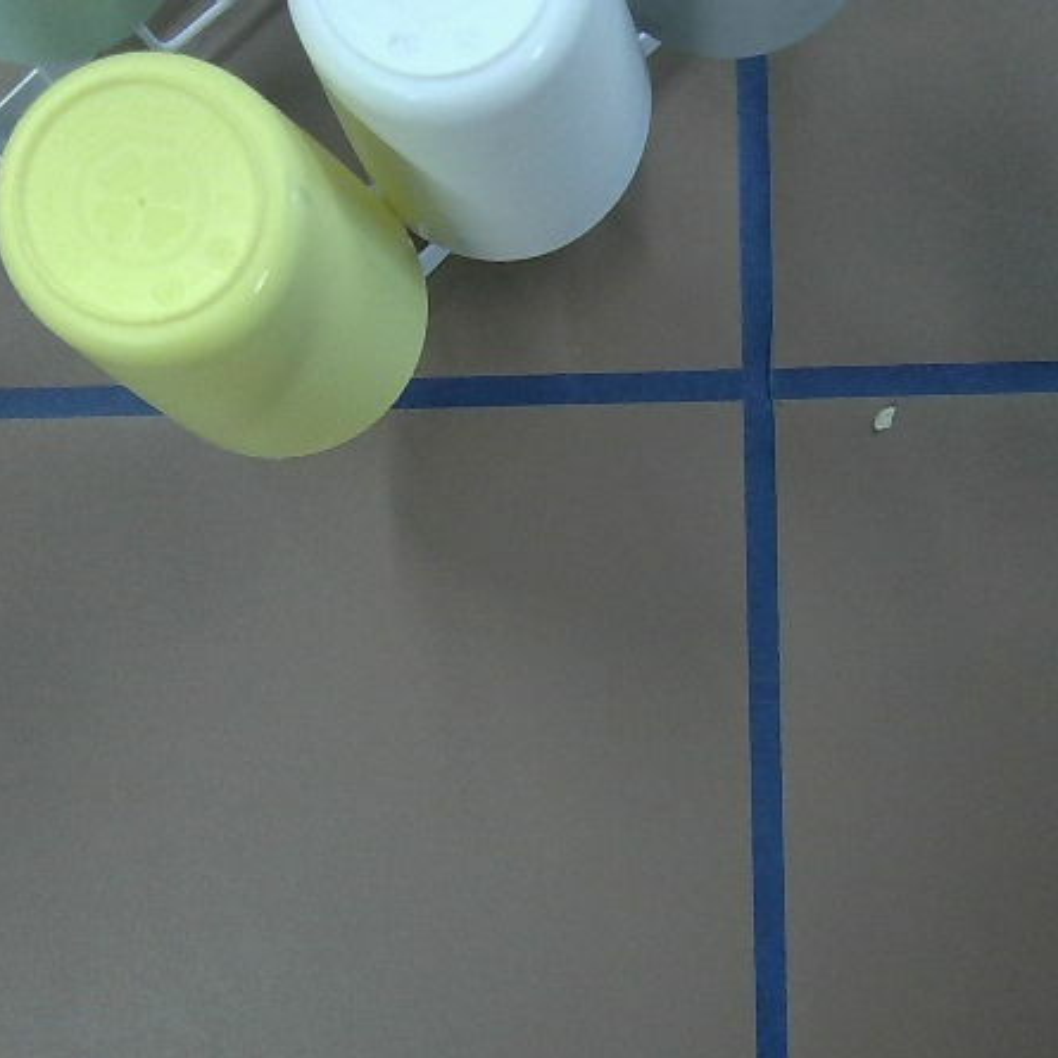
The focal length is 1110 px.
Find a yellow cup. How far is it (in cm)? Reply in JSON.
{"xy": [184, 236], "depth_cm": 19.6}
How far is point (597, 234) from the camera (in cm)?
35.0
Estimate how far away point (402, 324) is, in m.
0.257
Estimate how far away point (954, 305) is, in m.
0.345
